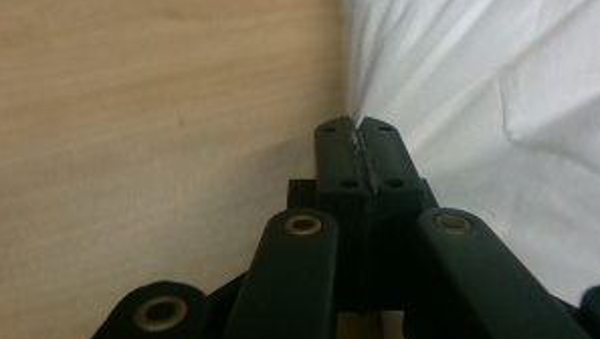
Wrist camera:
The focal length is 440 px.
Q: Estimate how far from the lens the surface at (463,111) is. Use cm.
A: 10.7 cm
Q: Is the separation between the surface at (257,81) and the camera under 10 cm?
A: nope
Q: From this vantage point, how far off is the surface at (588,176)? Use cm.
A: 10.0 cm
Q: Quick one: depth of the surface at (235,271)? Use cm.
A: 11.2 cm
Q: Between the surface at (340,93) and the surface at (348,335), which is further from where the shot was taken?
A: the surface at (340,93)
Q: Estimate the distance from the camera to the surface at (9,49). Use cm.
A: 13.8 cm
